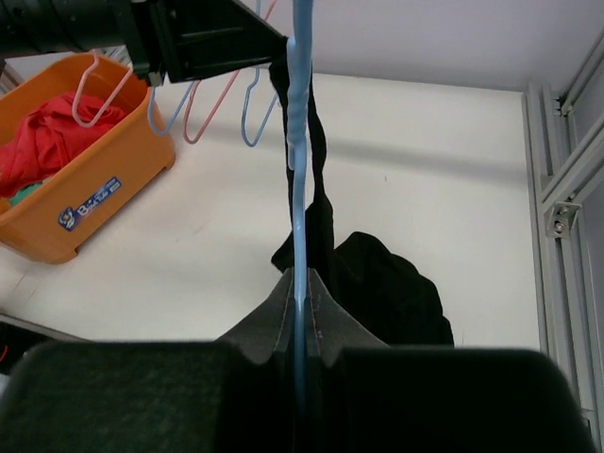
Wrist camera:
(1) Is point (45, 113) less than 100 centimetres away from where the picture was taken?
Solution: Yes.
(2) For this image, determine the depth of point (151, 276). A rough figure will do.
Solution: About 64 centimetres.
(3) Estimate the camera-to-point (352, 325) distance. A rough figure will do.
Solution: About 9 centimetres.
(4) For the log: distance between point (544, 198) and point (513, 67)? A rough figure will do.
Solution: About 35 centimetres.
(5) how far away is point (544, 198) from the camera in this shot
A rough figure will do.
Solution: About 58 centimetres.
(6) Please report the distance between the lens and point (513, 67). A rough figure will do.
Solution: About 76 centimetres.
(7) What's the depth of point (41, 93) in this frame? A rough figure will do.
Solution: About 72 centimetres.
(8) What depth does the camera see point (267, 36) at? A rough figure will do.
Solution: About 25 centimetres.
